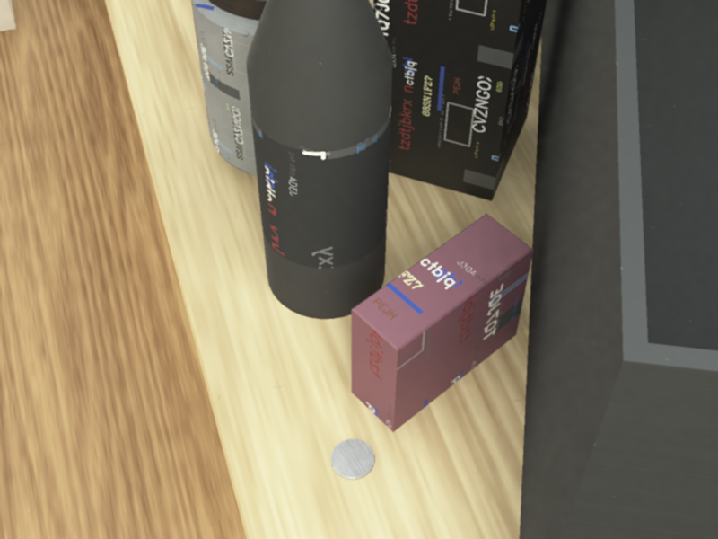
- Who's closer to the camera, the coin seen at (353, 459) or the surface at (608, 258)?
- The surface at (608, 258).
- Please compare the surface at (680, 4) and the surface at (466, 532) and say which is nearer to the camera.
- The surface at (466, 532).
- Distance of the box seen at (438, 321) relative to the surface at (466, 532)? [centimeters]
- 9.2 centimetres.
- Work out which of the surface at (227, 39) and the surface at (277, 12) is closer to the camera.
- The surface at (277, 12).
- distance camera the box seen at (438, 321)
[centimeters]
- 44.7 centimetres.
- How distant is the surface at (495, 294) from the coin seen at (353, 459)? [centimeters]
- 9.7 centimetres.
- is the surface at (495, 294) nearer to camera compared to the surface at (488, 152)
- Yes.
